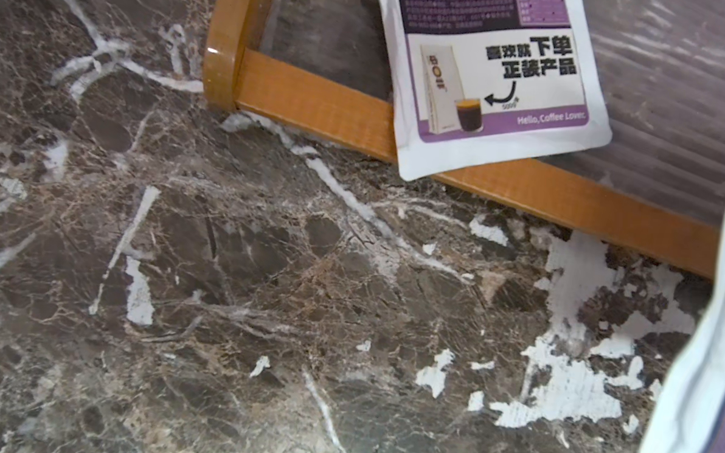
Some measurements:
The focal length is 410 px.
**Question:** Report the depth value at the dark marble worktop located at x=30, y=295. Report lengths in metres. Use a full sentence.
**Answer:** In camera coordinates, the dark marble worktop located at x=30, y=295 has a depth of 0.159 metres.

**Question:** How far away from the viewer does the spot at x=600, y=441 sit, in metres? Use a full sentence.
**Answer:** Measured from the camera, the spot at x=600, y=441 is 0.196 metres away.

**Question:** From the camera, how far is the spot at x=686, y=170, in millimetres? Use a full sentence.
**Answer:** From where the picture was taken, the spot at x=686, y=170 is about 228 millimetres away.

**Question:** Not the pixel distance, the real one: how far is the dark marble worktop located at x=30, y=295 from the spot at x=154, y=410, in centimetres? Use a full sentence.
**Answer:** Going straight from the dark marble worktop located at x=30, y=295 to the spot at x=154, y=410 covers 6.6 centimetres.

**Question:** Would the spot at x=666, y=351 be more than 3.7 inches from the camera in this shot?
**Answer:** Yes

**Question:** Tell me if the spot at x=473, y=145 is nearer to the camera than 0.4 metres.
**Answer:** Yes

